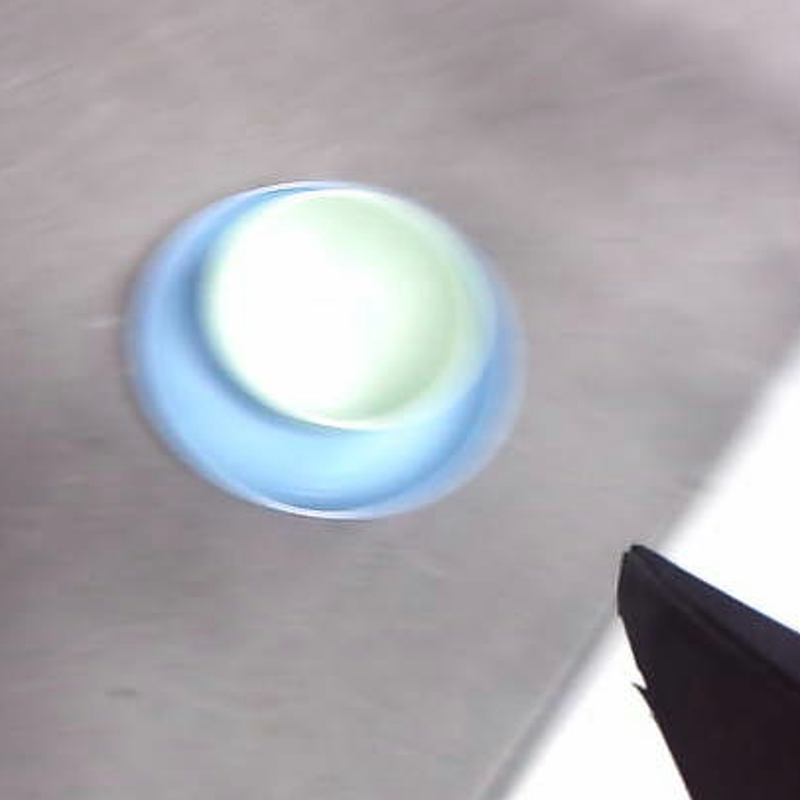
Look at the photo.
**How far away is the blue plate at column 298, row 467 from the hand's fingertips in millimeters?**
335

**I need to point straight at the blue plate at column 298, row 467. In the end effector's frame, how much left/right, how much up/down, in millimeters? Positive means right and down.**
2, 140

